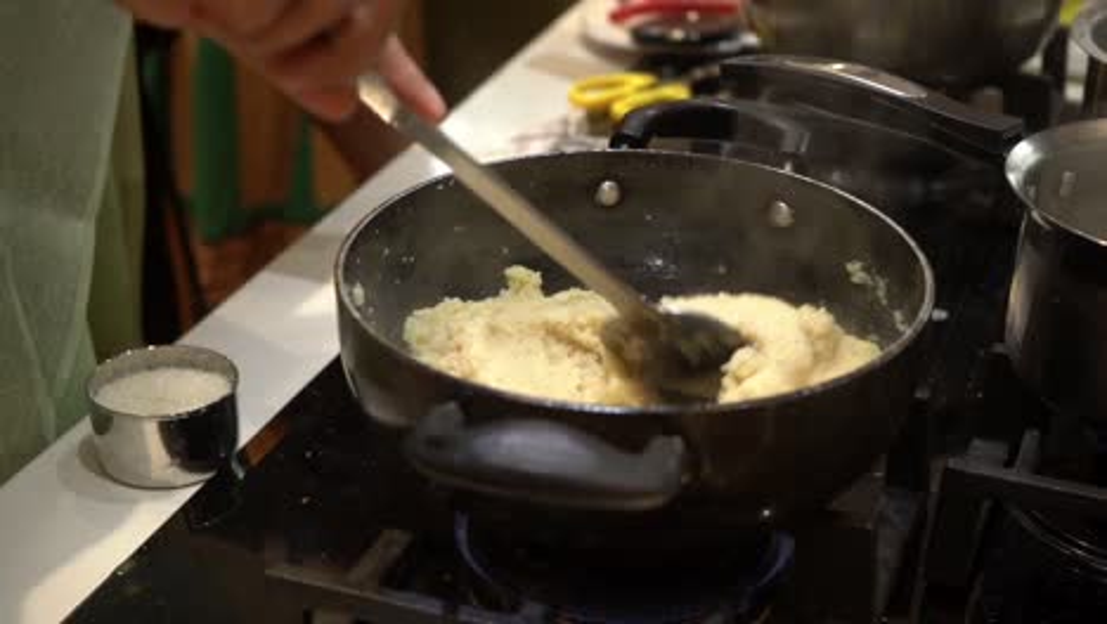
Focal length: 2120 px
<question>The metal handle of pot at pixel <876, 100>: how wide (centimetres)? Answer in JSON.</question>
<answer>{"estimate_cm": 3}</answer>
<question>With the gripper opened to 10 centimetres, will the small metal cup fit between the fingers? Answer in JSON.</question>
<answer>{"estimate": true}</answer>
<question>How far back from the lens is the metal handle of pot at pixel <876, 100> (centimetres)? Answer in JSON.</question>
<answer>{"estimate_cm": 122}</answer>
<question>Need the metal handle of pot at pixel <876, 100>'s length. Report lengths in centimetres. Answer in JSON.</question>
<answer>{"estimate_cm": 17}</answer>
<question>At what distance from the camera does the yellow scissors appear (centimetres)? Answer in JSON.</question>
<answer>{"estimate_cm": 155}</answer>
